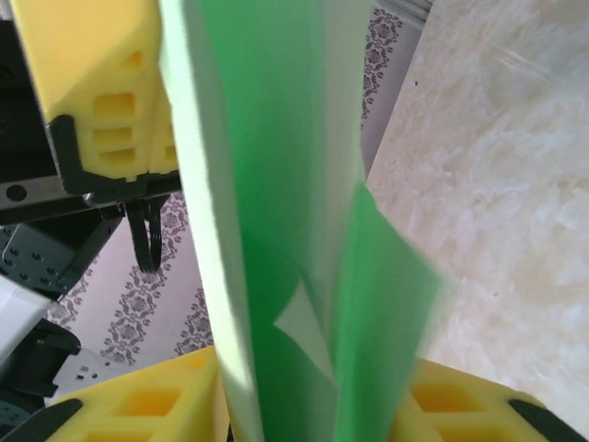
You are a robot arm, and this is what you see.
Measured from the camera, the spot at x=230, y=376 is 6.4 centimeters away.
In this image, the depth of the spot at x=17, y=231 is roughly 21.1 centimeters.
The camera is separated from the spot at x=489, y=266 by 32.1 centimeters.
